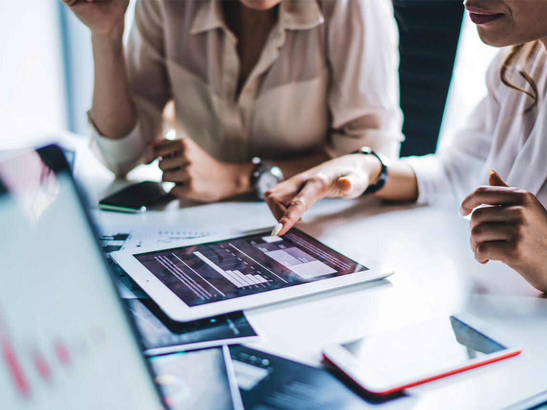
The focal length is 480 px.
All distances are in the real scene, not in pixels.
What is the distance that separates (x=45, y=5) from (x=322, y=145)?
1.90 metres

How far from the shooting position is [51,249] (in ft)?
0.89

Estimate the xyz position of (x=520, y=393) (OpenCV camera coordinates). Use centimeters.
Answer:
(20, 15, 38)

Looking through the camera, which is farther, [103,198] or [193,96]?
[193,96]

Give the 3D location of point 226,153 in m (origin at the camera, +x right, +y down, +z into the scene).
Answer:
(-0.11, -0.12, 1.15)

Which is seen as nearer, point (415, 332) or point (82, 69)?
point (415, 332)

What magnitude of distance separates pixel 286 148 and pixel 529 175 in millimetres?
538

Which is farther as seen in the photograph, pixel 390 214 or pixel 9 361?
pixel 390 214

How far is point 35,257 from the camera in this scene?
26 centimetres

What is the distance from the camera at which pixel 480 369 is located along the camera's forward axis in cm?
41

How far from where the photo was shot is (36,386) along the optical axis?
0.24 m

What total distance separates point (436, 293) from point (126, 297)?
34cm

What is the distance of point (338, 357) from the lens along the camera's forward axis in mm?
405

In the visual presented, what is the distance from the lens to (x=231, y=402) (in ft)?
1.17

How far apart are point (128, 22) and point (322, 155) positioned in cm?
180

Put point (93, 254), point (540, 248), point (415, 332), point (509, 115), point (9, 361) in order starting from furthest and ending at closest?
point (509, 115), point (540, 248), point (415, 332), point (93, 254), point (9, 361)

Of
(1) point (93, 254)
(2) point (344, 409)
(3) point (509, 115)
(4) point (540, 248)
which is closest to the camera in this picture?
(1) point (93, 254)

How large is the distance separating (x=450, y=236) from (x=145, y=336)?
0.49 meters

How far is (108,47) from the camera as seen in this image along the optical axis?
98cm

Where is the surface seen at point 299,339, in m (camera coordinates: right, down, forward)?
(0.02, 0.13, 0.45)

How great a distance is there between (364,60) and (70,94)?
6.72 ft

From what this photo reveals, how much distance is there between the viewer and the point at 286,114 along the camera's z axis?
1.08 m

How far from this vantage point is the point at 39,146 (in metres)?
0.28
